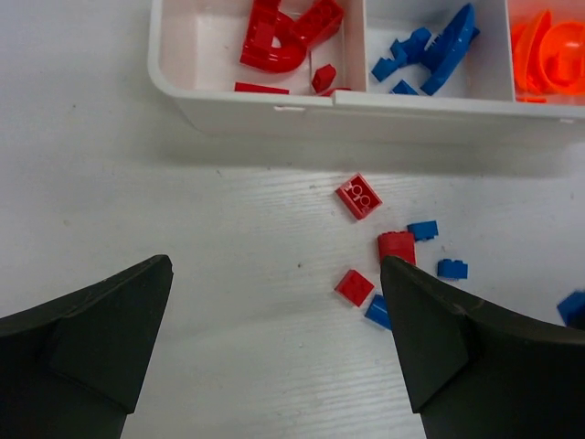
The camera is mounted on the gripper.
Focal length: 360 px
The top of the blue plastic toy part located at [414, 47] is 0.028 m above the tabletop.
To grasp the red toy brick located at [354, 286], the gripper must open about 0.017 m.
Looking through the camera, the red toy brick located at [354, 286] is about 0.208 m away.
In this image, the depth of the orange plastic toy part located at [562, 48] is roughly 0.228 m.
